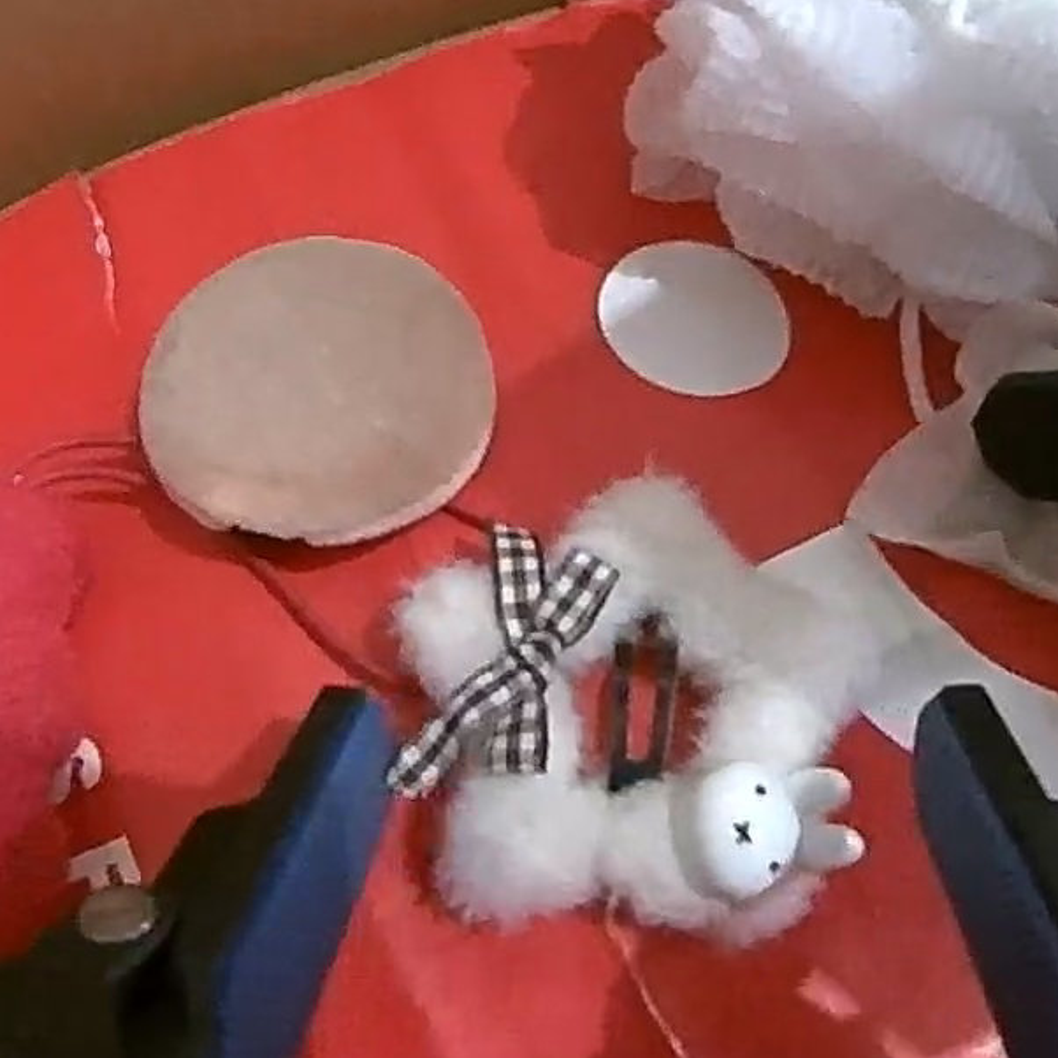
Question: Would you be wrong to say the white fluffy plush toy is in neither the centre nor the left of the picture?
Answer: no

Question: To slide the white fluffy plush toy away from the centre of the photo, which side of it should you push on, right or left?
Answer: left

